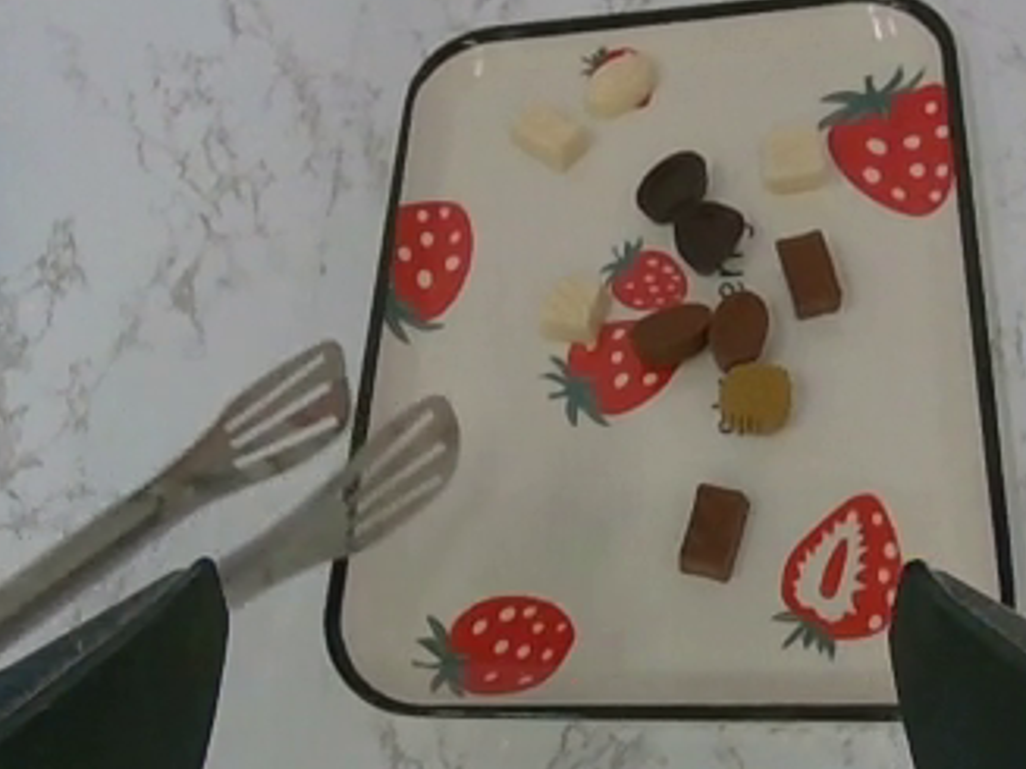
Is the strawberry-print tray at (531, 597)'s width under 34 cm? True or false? True.
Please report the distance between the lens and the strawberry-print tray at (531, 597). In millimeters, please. 495
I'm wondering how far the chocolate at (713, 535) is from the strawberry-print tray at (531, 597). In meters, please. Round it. 0.08
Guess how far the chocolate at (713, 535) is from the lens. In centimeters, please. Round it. 48
